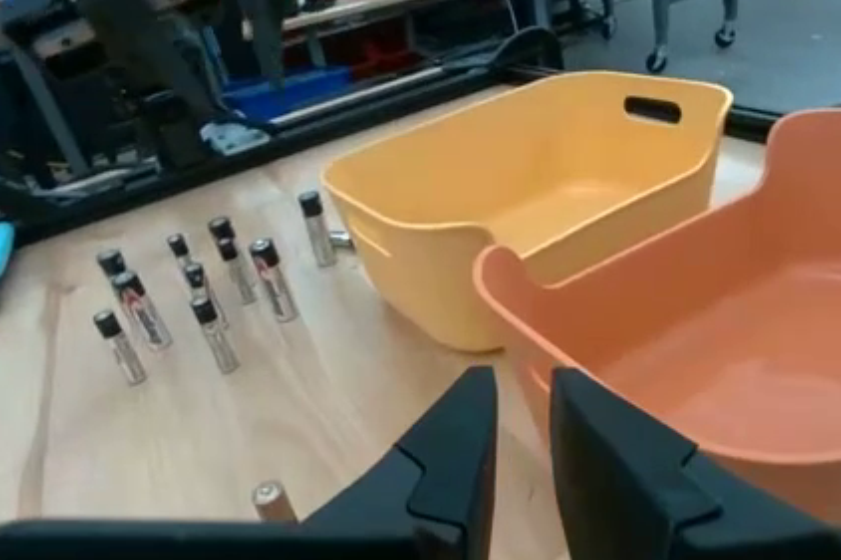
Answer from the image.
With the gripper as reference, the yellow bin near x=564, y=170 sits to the right.
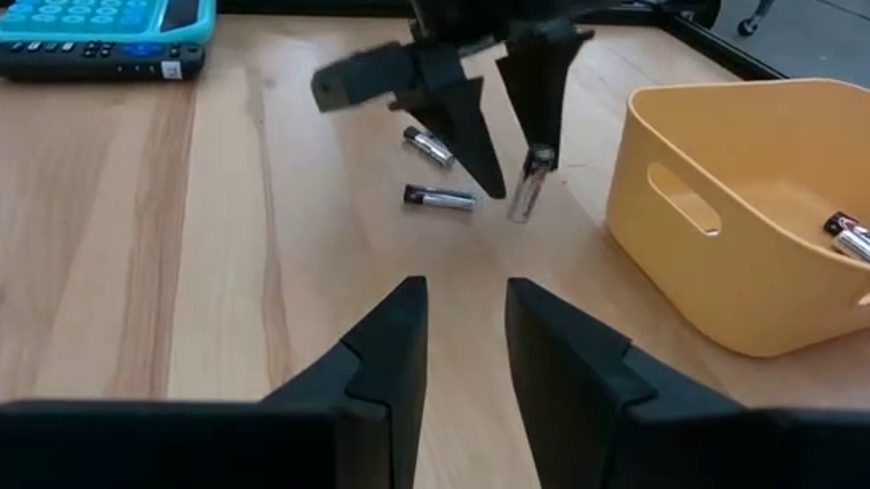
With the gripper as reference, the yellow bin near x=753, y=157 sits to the right.
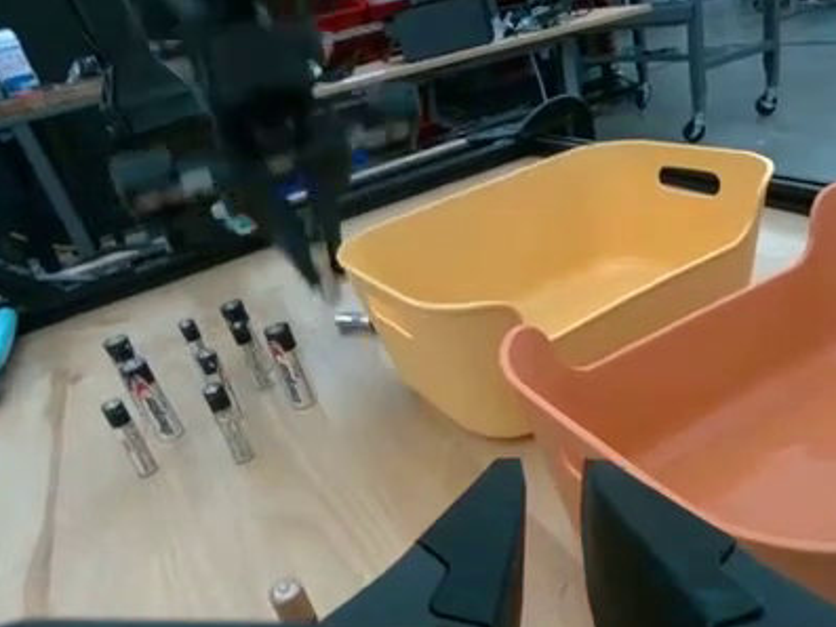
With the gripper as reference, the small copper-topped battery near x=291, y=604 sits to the left.
